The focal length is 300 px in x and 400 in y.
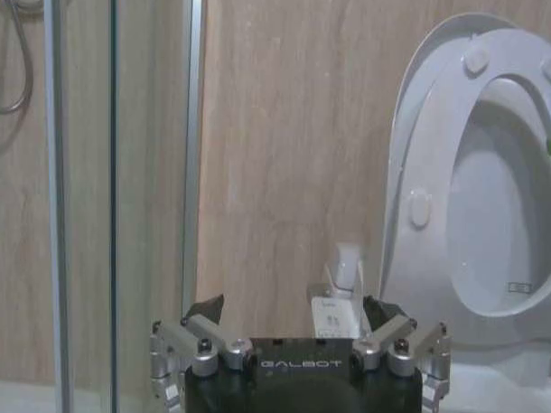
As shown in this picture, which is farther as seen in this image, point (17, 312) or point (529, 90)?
point (17, 312)

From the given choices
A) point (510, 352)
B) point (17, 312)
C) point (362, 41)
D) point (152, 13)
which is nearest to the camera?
point (510, 352)

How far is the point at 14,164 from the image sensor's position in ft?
2.700

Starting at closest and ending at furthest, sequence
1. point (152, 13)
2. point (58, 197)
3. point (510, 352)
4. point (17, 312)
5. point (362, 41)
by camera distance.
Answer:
point (58, 197), point (510, 352), point (152, 13), point (362, 41), point (17, 312)

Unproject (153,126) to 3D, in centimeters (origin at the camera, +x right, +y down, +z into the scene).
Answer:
(-26.5, -12.9, 63.7)

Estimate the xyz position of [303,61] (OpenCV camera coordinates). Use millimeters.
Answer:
(66, -258, 695)

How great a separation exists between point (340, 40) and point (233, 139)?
0.312 metres

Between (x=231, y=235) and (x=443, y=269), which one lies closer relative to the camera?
(x=443, y=269)

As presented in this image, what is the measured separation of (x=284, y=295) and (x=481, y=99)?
541 mm

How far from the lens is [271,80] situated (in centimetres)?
69.5

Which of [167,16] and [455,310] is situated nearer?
[455,310]

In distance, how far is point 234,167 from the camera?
2.364 feet

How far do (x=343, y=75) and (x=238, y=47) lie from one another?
25.5 centimetres

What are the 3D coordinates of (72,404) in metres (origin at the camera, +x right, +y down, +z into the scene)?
(-0.289, 0.212, 0.419)

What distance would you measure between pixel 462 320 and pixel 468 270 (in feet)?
0.323

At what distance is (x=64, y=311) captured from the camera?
1.246 feet

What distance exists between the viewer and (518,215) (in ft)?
1.614

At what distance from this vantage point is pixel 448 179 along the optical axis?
413 mm

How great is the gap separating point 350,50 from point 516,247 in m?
0.458

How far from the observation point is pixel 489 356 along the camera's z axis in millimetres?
417

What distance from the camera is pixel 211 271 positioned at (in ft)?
2.565

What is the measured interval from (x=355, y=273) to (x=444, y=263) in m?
0.259

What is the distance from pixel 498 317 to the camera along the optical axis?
405 millimetres
